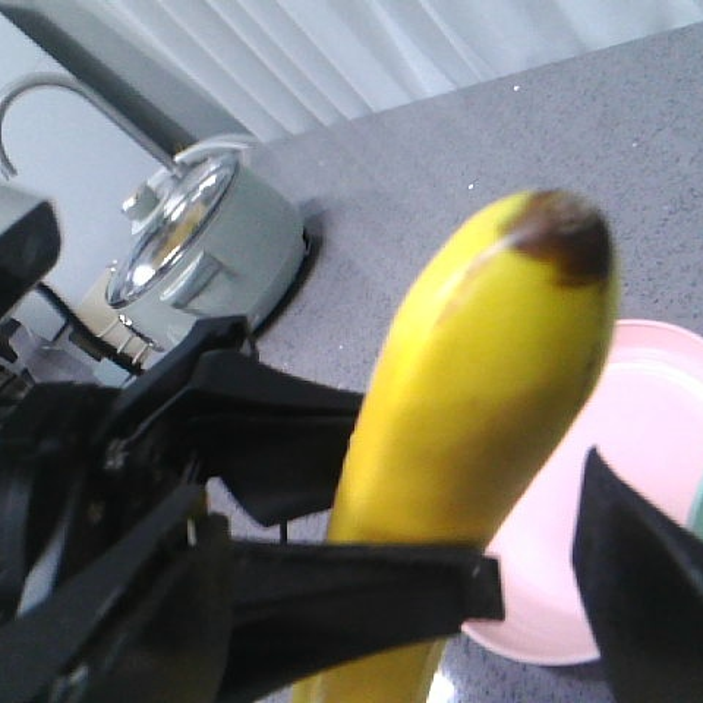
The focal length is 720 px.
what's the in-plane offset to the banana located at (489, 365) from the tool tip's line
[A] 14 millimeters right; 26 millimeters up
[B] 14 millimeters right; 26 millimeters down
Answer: [A] 14 millimeters right; 26 millimeters up
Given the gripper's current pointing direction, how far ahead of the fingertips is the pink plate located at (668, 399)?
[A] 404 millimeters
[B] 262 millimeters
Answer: [B] 262 millimeters
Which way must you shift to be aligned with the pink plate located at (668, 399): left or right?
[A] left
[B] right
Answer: [B] right
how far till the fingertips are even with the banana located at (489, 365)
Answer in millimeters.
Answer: 7 millimeters
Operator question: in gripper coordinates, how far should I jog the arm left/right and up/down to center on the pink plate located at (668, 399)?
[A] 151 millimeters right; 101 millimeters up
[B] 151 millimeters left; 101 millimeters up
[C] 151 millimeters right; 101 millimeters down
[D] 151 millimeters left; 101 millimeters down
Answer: [C] 151 millimeters right; 101 millimeters down
